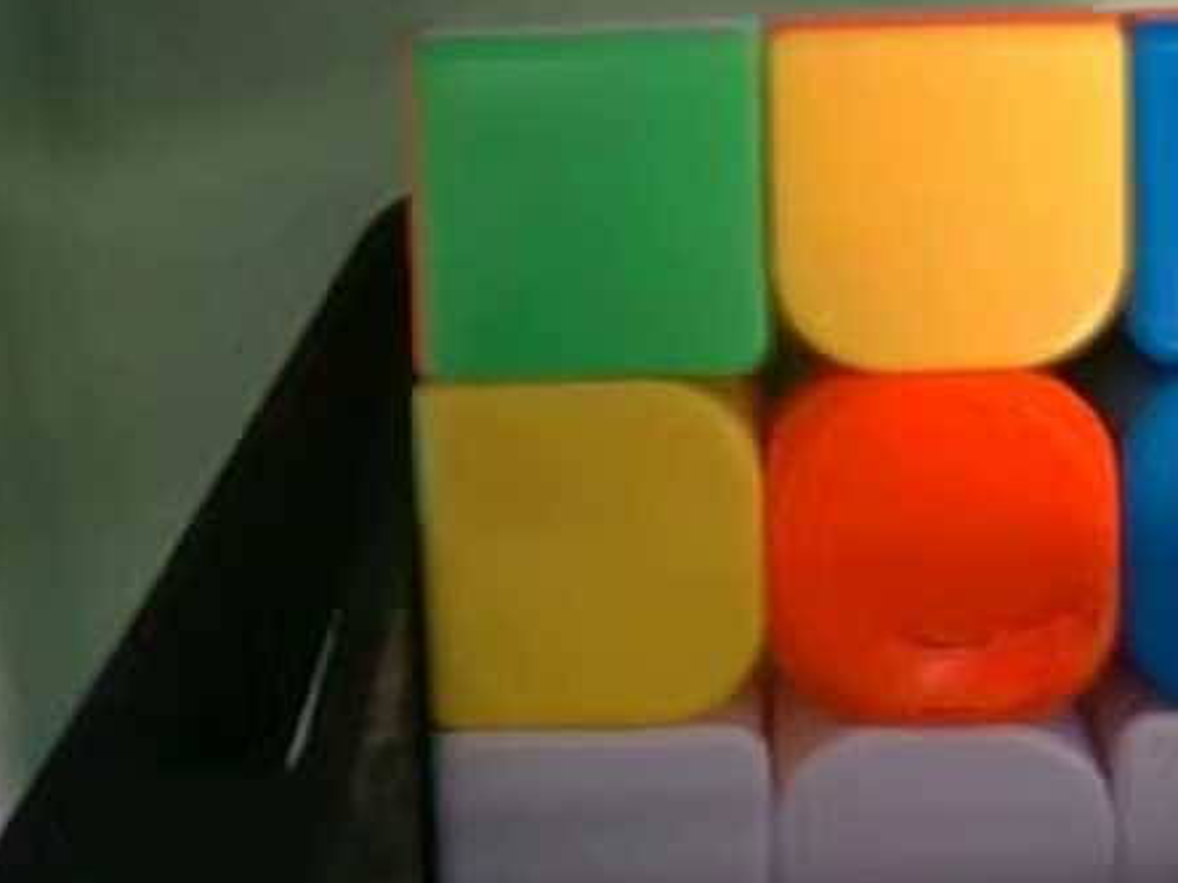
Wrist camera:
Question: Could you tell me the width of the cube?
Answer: 0.018 m

